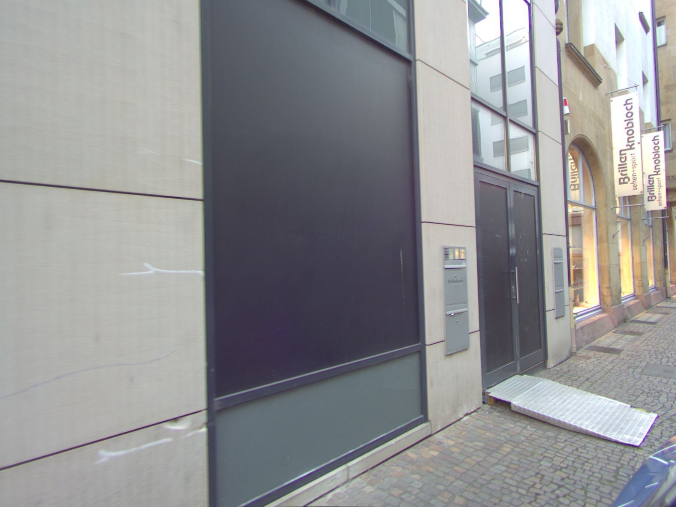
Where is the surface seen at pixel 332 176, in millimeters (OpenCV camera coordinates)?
(-41, -499, 2807)

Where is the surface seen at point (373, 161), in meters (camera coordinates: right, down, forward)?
(0.25, -0.65, 3.09)

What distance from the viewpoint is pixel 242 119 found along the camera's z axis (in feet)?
7.55

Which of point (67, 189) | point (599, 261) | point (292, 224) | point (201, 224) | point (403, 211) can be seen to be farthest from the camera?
point (599, 261)

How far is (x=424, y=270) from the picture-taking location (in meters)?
3.58

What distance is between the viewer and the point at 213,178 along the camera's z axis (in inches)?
85.5

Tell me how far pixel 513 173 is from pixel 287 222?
11.7ft

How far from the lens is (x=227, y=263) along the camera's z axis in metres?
2.21

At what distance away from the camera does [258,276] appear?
2.31m

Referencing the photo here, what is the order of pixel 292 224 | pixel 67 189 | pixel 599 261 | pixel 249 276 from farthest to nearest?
1. pixel 599 261
2. pixel 292 224
3. pixel 249 276
4. pixel 67 189

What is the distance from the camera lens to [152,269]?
6.29ft

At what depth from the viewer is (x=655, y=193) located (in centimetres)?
1222

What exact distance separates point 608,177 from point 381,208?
8240 millimetres

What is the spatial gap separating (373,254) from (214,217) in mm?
1328

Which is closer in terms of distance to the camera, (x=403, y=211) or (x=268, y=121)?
(x=268, y=121)

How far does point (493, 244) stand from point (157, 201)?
361cm

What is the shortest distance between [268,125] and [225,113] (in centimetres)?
29

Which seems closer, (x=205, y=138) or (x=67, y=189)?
(x=67, y=189)

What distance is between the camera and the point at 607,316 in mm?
8532

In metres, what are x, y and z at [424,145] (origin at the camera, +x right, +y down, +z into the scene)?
(0.74, -0.90, 3.64)

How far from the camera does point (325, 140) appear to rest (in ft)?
9.08

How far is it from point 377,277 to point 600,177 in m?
8.29

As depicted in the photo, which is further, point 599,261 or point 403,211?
point 599,261
